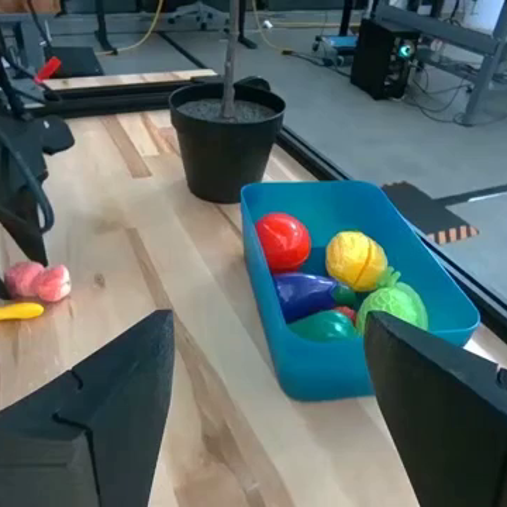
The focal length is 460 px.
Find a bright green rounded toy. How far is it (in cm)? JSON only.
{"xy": [396, 300], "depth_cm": 31.7}
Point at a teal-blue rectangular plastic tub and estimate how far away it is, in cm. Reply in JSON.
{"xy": [320, 368], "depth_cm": 27.8}
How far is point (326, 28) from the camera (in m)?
4.59
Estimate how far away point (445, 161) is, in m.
2.55
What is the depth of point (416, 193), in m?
2.19
